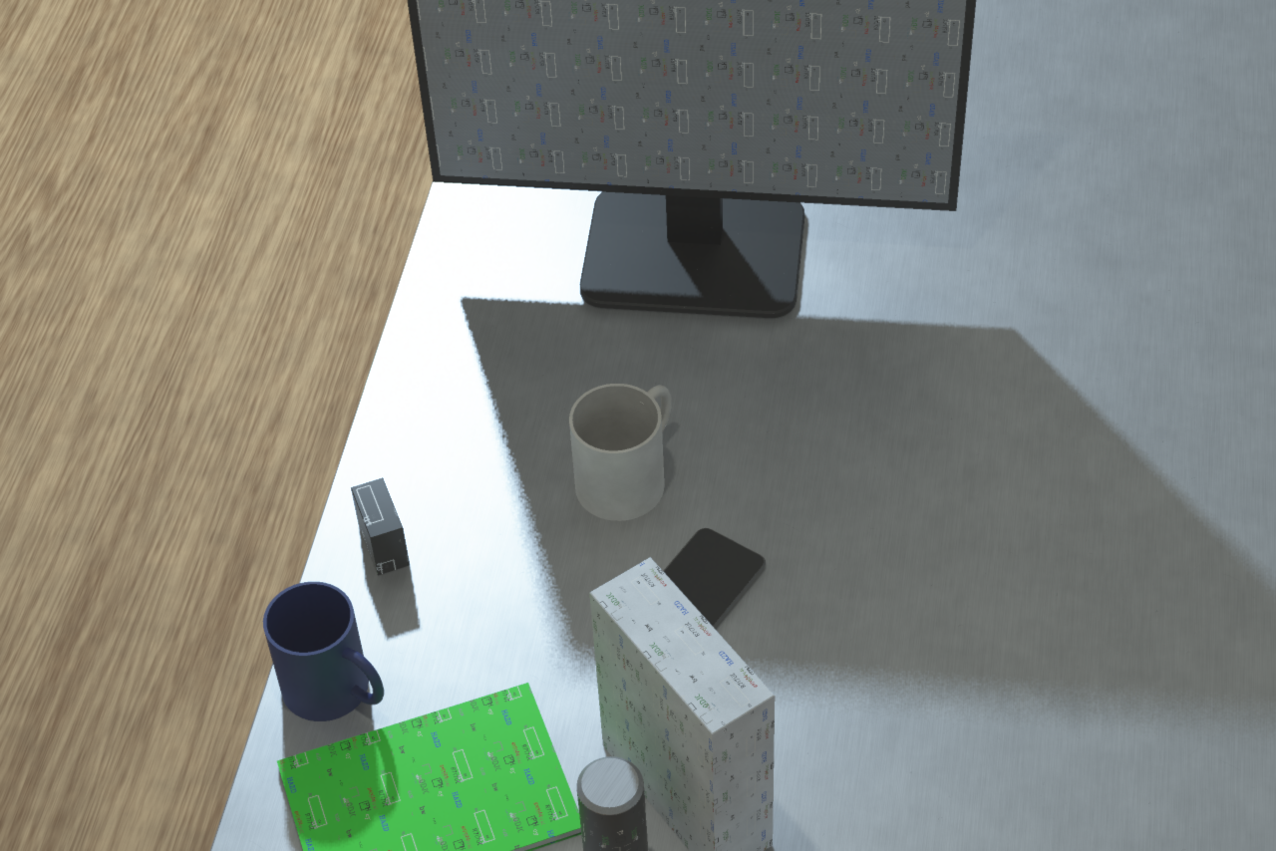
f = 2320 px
Comparing the box at (684, 712) with point (621, 169), the object at greater depth is point (621, 169).
The range offset of point (143, 458) beyond point (359, 770) is 1.12 meters.
From the viewpoint of this photo, the mug at (325, 671) is 1.98 meters away.
Depth-wise, point (415, 135) exceeds point (980, 97) by 0.97 meters.
Point (359, 770) and the box at (684, 712) sit about 0.35 meters from each other.
The mug at (325, 671) and the book at (437, 783) are 0.13 meters apart.
